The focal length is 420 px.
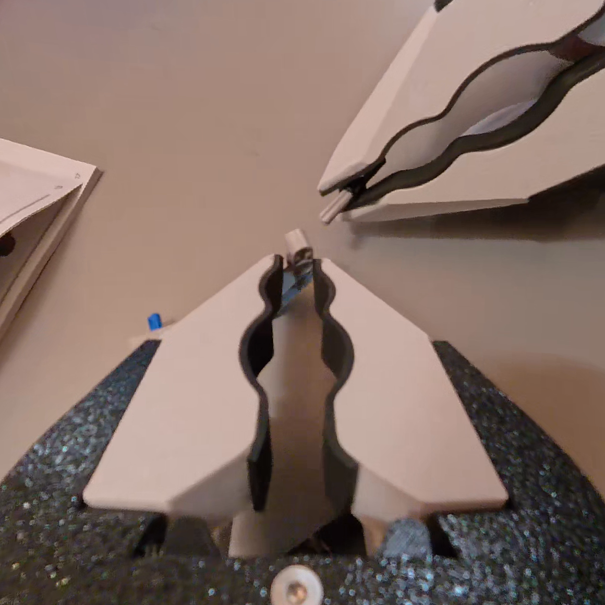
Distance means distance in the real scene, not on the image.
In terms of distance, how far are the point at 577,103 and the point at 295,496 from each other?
14.6cm

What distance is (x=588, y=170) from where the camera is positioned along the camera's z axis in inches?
4.85

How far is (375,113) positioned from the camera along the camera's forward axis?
13.2cm

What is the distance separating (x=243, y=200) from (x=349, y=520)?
0.432 feet

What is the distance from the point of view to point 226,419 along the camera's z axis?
0.077m

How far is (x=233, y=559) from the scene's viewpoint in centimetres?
5.3

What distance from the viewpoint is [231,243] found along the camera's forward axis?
177mm

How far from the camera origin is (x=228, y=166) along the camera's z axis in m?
0.191

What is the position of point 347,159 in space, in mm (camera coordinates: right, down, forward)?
(15, -48, 142)

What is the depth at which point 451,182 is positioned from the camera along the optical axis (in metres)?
0.135

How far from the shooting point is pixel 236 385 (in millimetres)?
84

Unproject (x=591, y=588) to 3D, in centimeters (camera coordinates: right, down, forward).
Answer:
(3.7, 3.7, 5.4)

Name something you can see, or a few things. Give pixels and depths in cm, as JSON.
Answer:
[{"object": "grey table", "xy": [178, 65], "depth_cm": 21.3}]
